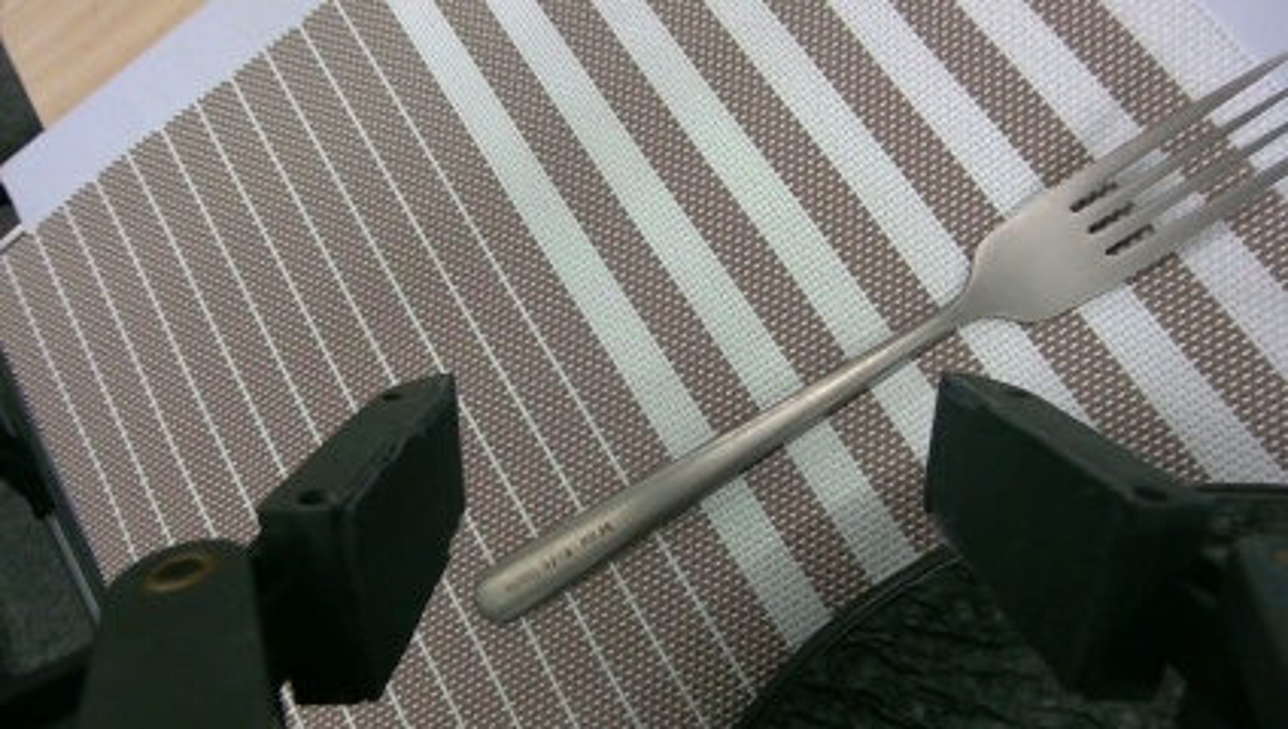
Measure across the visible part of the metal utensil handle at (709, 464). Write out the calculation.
Actual size ≈ 12.9 cm
Edges: (478, 606), (962, 310)
Apparent size = sqrt((962 - 478)^2 + (606 - 310)^2) = 567 px
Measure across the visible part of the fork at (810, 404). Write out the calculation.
Actual size ≈ 17.9 cm
Edges: (482, 607), (1167, 185)
Apparent size = sqrt((1167 - 482)^2 + (607 - 185)^2) = 805 px
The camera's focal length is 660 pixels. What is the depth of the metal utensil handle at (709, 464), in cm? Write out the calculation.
Distance = focal length * actual size / apparent size = 660 * 12.9 / 567 = 15.0 cm
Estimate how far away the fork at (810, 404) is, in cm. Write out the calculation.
Distance = focal length * actual size / apparent size = 660 * 17.9 / 805 = 14.7 cm
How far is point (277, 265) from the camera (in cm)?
17.9
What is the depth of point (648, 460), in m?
0.154
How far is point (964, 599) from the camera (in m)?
0.118
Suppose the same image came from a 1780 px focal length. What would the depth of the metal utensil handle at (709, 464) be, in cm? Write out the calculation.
Distance = focal length * actual size / apparent size = 1780 * 12.9 / 567 = 40.5 cm
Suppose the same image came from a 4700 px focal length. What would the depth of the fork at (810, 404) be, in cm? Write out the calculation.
Distance = focal length * actual size / apparent size = 4700 * 17.9 / 805 = 104.5 cm
